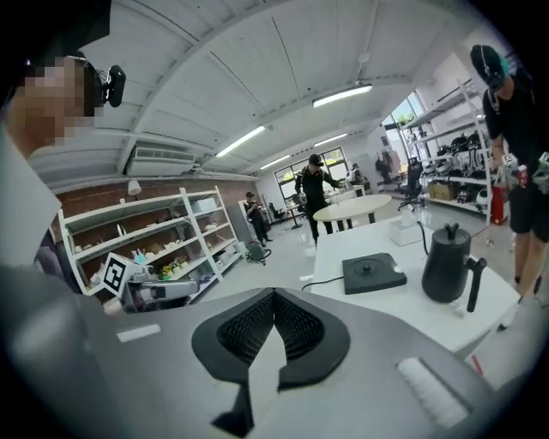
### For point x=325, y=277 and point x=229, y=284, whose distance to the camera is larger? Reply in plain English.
Point x=229, y=284 is further.

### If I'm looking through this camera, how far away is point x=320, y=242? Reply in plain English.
About 2.6 feet from the camera.

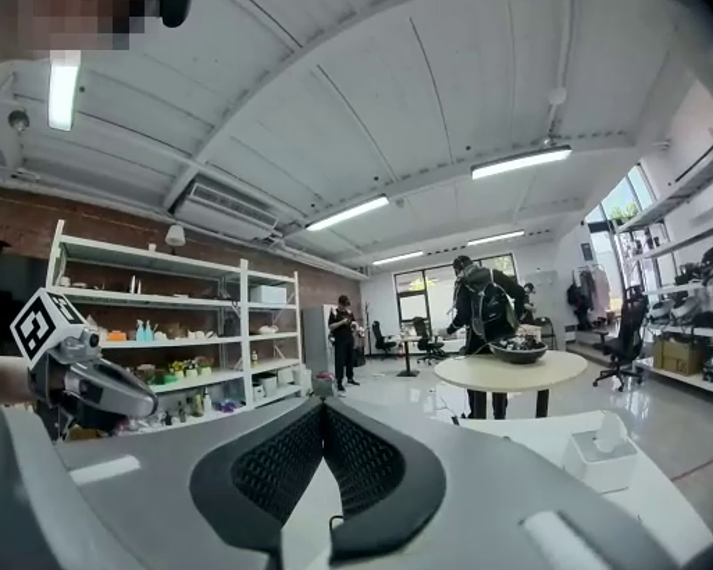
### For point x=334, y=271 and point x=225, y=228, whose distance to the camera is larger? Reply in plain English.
Point x=334, y=271 is further.

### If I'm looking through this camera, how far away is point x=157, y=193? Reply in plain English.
About 6.1 feet from the camera.

